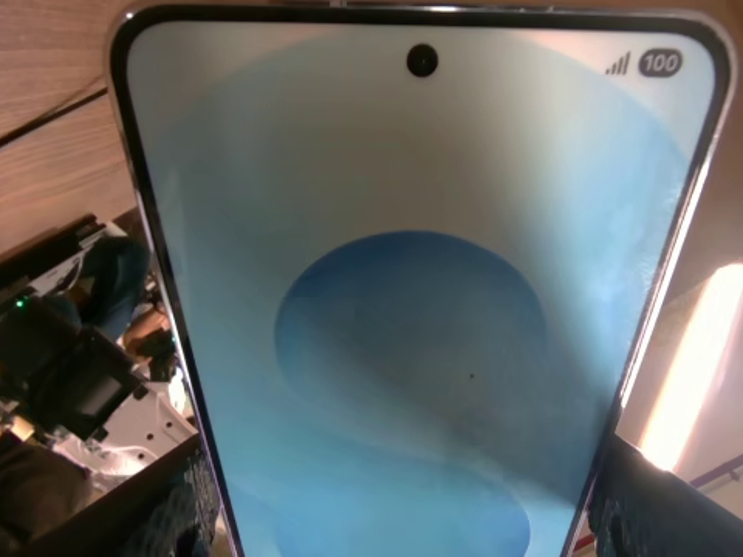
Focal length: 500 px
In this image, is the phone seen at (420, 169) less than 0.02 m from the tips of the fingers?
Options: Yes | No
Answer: No
